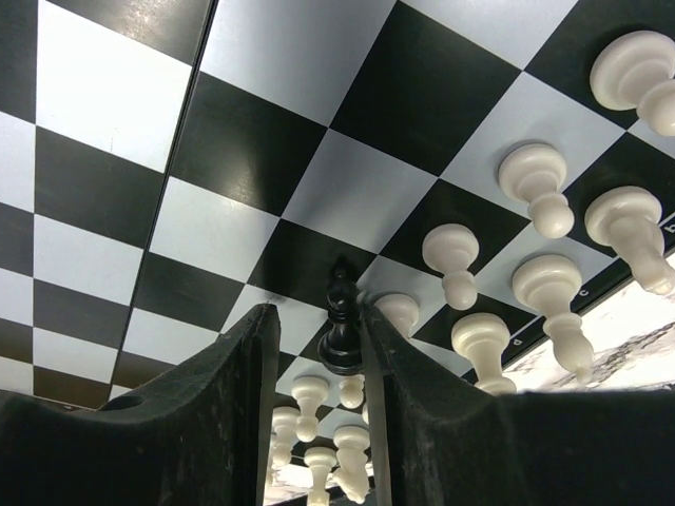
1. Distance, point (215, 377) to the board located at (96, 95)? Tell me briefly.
Roughly 0.072 meters.
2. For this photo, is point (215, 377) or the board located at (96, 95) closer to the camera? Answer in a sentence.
Point (215, 377) is in front.
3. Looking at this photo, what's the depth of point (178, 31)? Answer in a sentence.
The camera is 0.095 meters from point (178, 31).
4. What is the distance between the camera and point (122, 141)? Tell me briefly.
Somewhere near 0.114 meters.
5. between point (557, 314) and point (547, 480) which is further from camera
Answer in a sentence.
I think point (557, 314).
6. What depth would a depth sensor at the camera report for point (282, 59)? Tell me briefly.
Somewhere near 0.099 meters.
